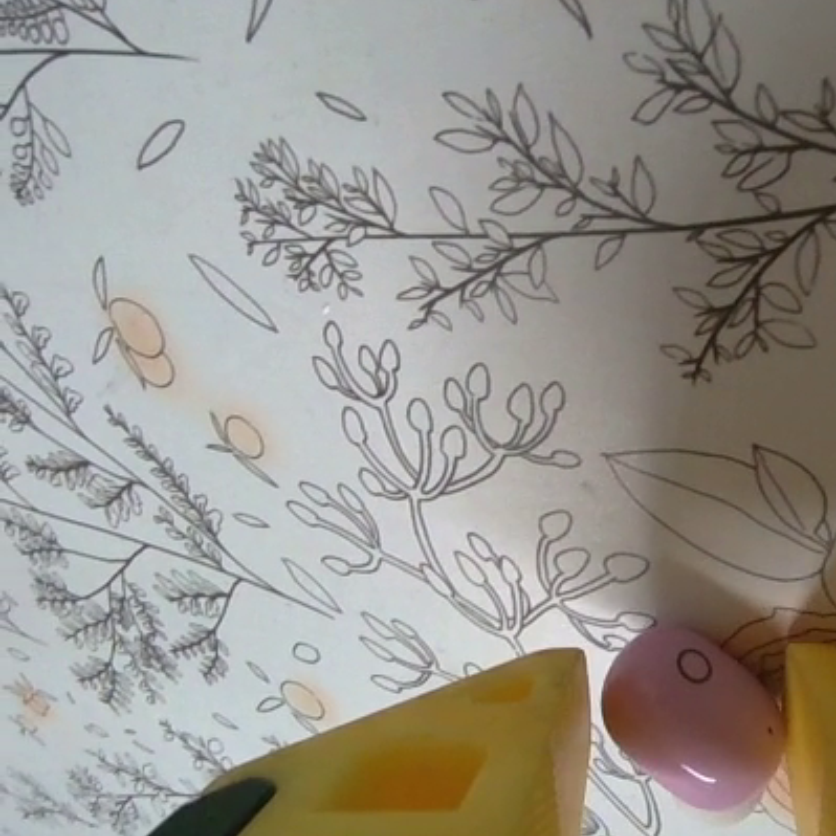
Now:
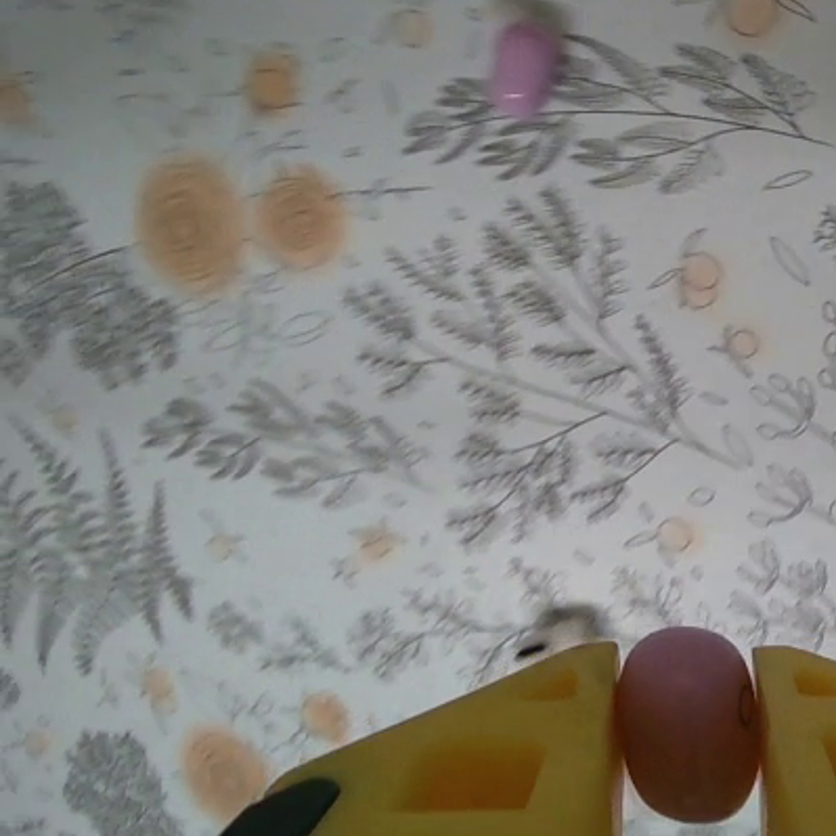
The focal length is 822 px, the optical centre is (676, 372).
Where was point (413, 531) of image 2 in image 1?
[55, 687]
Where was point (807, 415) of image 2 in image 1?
[374, 540]
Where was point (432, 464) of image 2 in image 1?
[24, 612]
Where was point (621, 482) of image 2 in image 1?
[212, 635]
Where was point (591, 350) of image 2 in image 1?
[86, 462]
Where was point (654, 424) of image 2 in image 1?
[205, 558]
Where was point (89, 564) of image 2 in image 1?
out of view
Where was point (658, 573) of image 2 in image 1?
hidden
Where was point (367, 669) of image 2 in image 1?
[106, 825]
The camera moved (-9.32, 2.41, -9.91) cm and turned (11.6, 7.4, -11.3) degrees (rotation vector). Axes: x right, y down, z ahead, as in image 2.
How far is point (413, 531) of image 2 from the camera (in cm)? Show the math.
Match in image 1: (55, 687)
Lens distortion: too large to triangulate
Estimated depth ≈ 24.2 cm
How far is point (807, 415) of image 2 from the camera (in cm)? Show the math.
Match in image 1: (374, 540)
Lens distortion: small
With the camera's turn undone = (374, 540) rotated by (-11.6, -7.4, 11.3) degrees = (175, 656)
Parallax in x = 175 - 807 = -632 px
Pixels from centre = 175 - 676 = -501 px
Depth = (focal length * move right - pixels from centre * move ahead) / parallax = (822 * (-9.32) - (-501) * (-9.91)) / (-632) = (-7661.04 - 4964.91) / (-632) = -12625.95 / (-632) = 20.0 cm
